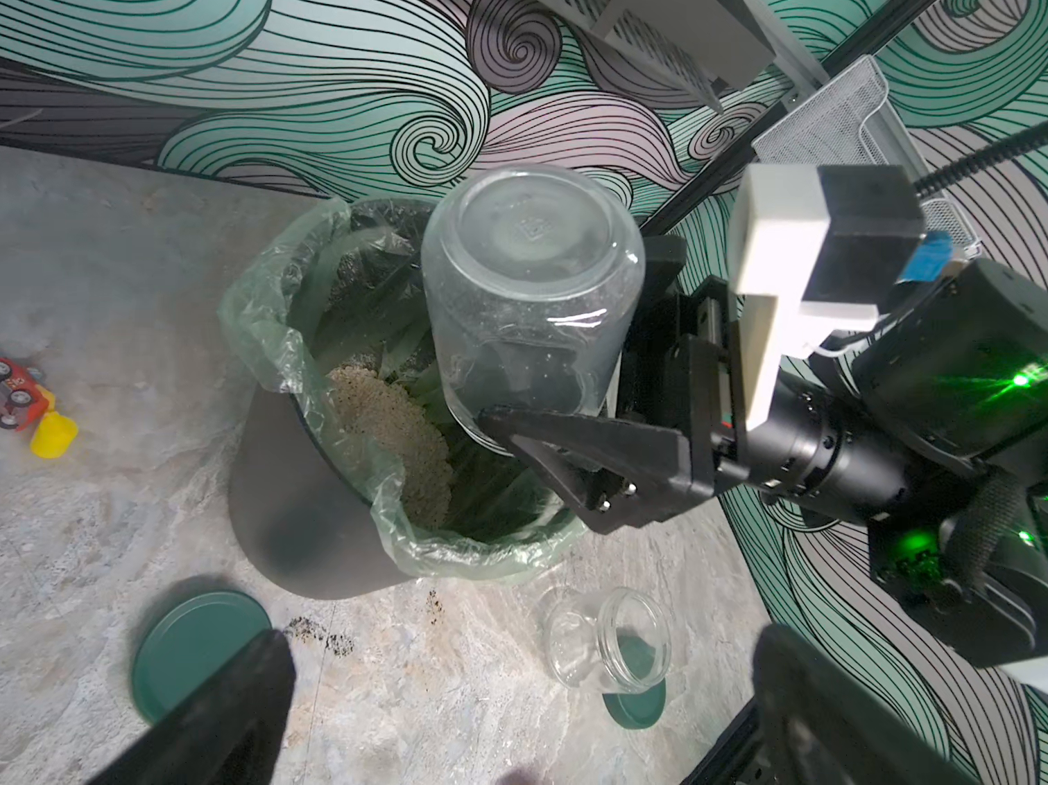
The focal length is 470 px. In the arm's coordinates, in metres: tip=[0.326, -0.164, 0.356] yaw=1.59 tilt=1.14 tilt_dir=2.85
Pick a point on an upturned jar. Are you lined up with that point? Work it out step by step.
Upturned jar: at (532, 292)
Spot straight below the gripper: (259, 684)
Offset right in the picture ≈ 0.007 m
Offset up in the picture ≈ 0.098 m
Picture right, in the arm's axes = (cos(yaw), sin(yaw)) = (cos(1.59), sin(1.59)) = (-0.019, 1.000)
Picture up, in the arm's axes = (-sin(yaw), cos(yaw)) = (-1.000, -0.019)
Move = offset right * picture right + offset up * picture up = 0.007 * (-0.019, 1.000) + 0.098 * (-1.000, -0.019) = (-0.098, 0.005) m
Goal = tip + move = (0.326, -0.164) + (-0.098, 0.005) = (0.228, -0.159) m
Distance to move = sqrt((-0.098)^2 + 0.005^2) = 0.098 m
Lined up (within 0.02 m)? 0.098 >= 0.02, so no
